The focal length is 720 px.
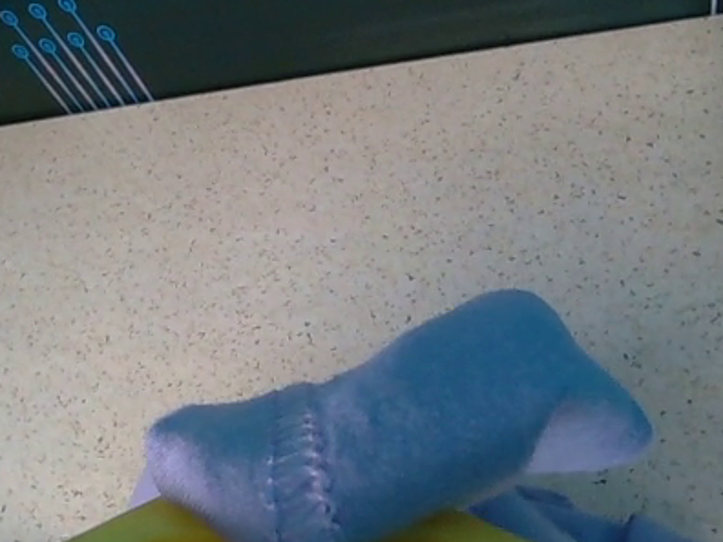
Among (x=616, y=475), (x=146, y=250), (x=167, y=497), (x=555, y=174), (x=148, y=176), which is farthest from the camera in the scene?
(x=148, y=176)

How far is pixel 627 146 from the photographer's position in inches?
19.63

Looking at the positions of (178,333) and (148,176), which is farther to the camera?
(148,176)

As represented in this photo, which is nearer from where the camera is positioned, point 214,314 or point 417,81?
point 214,314

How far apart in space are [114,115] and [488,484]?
0.709 metres

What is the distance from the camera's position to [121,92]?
70.1 cm

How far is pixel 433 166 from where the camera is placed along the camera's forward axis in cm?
54.1

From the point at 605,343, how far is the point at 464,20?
0.285m

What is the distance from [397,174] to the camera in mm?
548

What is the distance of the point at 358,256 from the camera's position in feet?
1.698

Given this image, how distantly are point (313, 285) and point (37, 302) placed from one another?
0.258 metres

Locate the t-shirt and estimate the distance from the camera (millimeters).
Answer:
(408,424), 73 millimeters

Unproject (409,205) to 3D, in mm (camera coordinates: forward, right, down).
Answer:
(528, 34, -49)

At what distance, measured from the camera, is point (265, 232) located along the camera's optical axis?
557 millimetres

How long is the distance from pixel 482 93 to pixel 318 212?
159 mm

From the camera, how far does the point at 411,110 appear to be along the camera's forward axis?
0.579m

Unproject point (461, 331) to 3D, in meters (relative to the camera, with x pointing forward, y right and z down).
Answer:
(0.084, 0.011, 0.007)

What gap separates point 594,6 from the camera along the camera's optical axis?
0.545m
